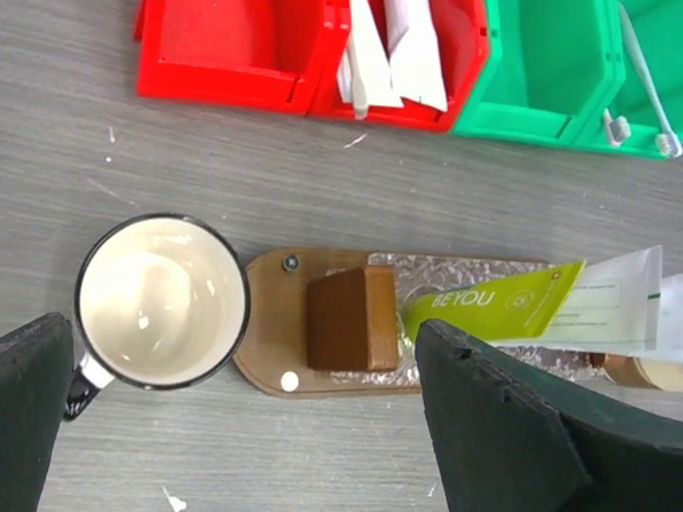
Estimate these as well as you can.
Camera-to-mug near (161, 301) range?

29.8 cm.

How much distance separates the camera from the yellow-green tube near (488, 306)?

About 29.9 cm from the camera.

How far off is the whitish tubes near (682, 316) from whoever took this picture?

That's 31.8 cm.

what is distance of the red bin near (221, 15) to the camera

42.3 cm.

